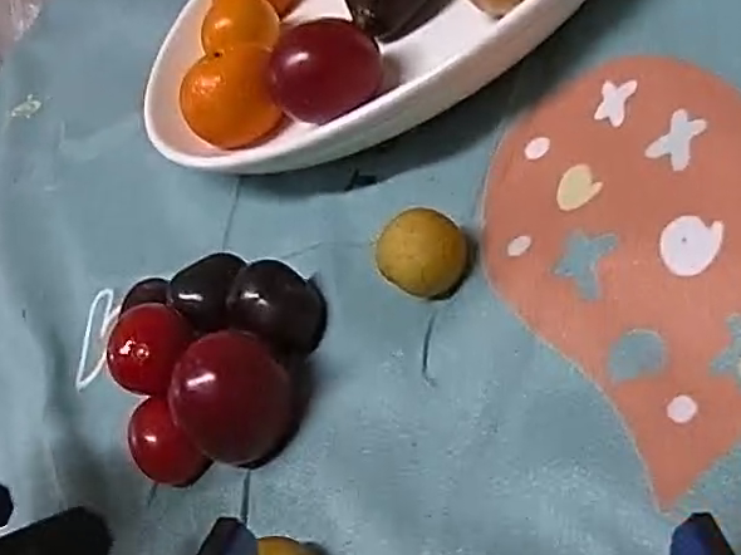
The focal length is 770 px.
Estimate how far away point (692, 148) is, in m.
0.20
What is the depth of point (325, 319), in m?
0.24
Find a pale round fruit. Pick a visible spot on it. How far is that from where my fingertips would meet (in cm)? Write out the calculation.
Where the fingertips would meet: at (477, 547), depth ≈ 12.9 cm
Pale round fruit: at (420, 253), depth ≈ 21.5 cm
Forward = object depth − fingertip depth = 21.5 − 12.9 = 8.6 cm
Right of the fingertips ≈ -1.5 cm
Down from the fingertips ≈ -5.9 cm
Straight-line distance = √(forward² + right² + down²) = √(8.6² + (-1.5)² + (-5.9)²) = 10.5 cm
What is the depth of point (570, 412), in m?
0.19
